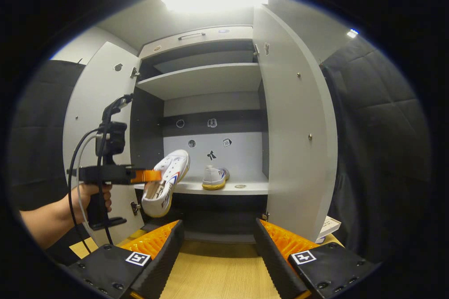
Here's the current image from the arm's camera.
Operator: Does the white sneaker at (216, 174) fit in 3.3 cm of space side to side?
Robot: no
Operator: At what distance from the camera does the white sneaker at (216, 174) appear? Measure in centimetres.
Robot: 40.0
